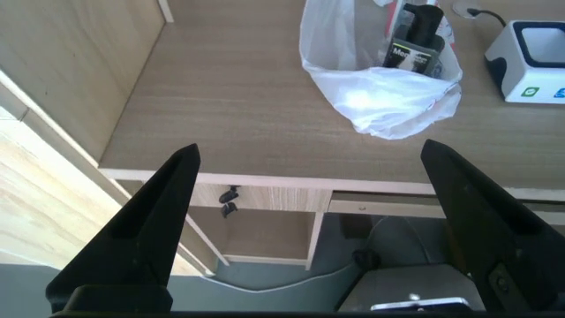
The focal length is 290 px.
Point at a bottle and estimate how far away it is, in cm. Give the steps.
Position in the image: (417, 44)
Opposite edges: (396, 32), (443, 47)
Apparent size = sqrt((443 - 396)**2 + (47 - 32)**2) = 49 px
True size ~ 6.1 cm
Depth = focal length * true size / apparent size = 290 * 6.1 / 49 = 36.1 cm
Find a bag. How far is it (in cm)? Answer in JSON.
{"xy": [391, 100], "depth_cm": 36.2}
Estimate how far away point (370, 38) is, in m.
0.502
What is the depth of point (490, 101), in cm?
44.6
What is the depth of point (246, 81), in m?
0.459
